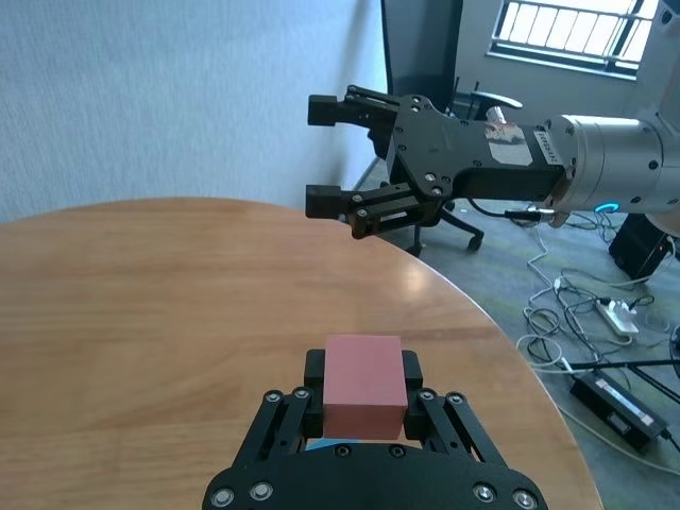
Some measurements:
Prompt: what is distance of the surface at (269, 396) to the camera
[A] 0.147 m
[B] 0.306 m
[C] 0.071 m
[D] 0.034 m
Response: A

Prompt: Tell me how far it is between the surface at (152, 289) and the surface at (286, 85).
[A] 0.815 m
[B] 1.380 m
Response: A

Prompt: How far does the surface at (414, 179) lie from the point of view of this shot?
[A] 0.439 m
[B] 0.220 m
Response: B

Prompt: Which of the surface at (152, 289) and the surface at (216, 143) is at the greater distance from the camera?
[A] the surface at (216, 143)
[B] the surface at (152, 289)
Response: A

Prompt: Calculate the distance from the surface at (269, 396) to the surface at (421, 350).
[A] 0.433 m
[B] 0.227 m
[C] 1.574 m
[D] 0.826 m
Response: B

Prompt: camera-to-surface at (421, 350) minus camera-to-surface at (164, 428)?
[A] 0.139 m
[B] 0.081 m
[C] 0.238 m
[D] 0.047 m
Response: B

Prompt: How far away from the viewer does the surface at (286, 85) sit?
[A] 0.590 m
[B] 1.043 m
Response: B

